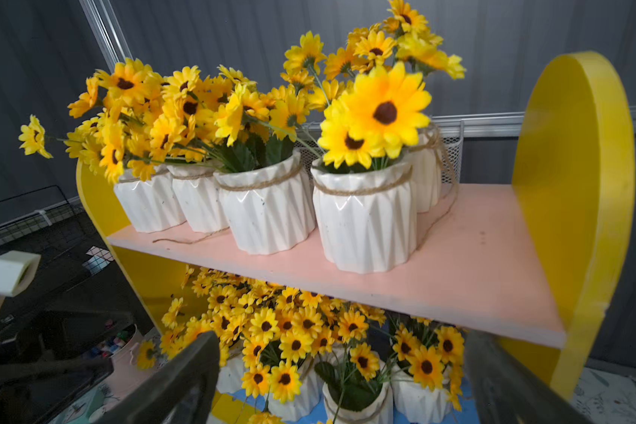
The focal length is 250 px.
Input: how far do I still have to push forward to be even with the shelves @ 574,175
[centimetres] Reply in plain English.
Output: The gripper's remaining advance to be level with the shelves @ 574,175 is 8.1 cm.
Input: Is the shelves @ 574,175 on the gripper's right or left side? Reply in plain English.
Output: To bring the tool in line with the shelves @ 574,175, nudge it right.
Input: The shelves @ 574,175 - up or down from the gripper's centerline in the wrist image? Reply in plain English.
Output: In my own camera frame, to point at the shelves @ 574,175 I have to go up.
